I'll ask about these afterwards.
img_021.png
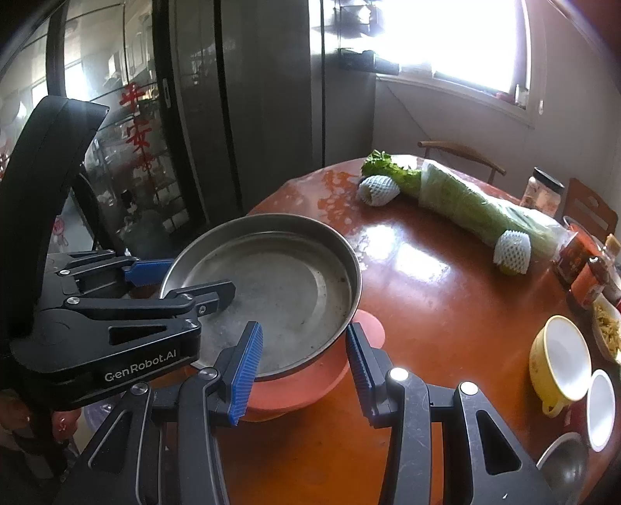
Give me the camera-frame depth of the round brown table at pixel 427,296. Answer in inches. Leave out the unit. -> 10.1
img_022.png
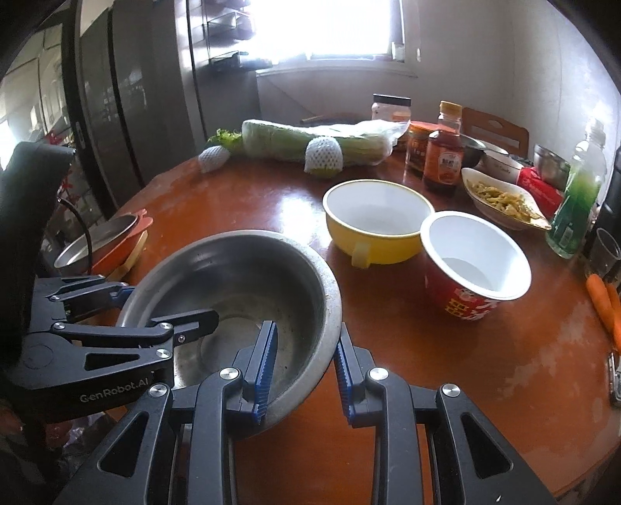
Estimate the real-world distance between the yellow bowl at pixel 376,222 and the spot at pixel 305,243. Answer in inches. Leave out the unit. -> 3.4
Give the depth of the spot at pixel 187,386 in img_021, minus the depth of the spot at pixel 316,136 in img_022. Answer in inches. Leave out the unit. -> -11.7
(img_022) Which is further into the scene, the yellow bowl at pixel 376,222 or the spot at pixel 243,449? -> yellow bowl at pixel 376,222
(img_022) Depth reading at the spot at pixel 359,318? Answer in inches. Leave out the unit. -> 7.3
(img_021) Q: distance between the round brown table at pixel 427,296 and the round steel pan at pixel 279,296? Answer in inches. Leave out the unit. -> 7.3
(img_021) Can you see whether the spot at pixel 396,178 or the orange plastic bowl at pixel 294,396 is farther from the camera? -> spot at pixel 396,178
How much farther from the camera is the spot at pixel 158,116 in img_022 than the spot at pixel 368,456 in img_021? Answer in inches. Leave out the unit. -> 23.7
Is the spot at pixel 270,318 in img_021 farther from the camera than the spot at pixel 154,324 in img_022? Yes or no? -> yes
